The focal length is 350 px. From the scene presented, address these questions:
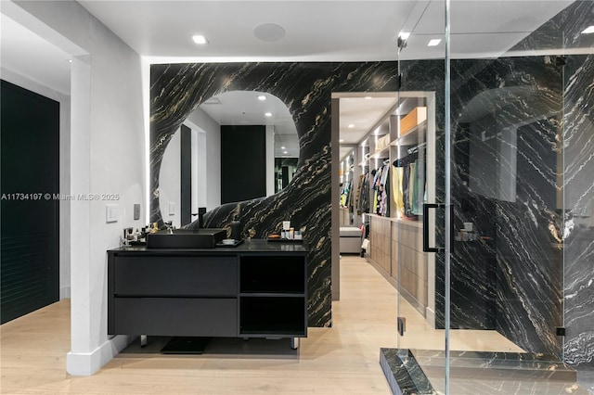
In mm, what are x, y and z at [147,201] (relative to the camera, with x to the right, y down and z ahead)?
(-1369, 38, 3176)

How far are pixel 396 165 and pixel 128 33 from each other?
2.38 m

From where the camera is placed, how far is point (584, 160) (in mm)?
2076

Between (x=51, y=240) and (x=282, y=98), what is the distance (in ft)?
9.99

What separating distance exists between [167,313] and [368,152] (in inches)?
220

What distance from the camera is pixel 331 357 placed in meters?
2.62

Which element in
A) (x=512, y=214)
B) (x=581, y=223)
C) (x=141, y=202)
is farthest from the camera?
(x=141, y=202)

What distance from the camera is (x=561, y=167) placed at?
223 centimetres

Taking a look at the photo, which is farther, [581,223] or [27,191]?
[27,191]

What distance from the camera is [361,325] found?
3234 millimetres

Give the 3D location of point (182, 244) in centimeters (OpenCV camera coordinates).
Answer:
(-88, 36, 266)

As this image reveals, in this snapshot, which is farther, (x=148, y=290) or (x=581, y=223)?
(x=148, y=290)

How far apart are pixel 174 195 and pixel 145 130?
642mm

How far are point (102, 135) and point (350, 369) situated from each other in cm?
243

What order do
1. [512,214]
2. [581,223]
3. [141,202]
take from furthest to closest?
[141,202]
[512,214]
[581,223]

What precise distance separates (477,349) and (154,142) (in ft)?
10.2

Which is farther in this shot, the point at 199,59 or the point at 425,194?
the point at 199,59

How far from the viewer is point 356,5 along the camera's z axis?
7.41 feet

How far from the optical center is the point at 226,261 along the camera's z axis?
2.57 meters

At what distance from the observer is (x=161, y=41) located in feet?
9.08

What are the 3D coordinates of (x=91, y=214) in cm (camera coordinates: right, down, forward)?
(-142, 12, 240)

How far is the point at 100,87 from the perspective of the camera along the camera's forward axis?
252cm

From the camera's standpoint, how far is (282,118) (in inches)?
125
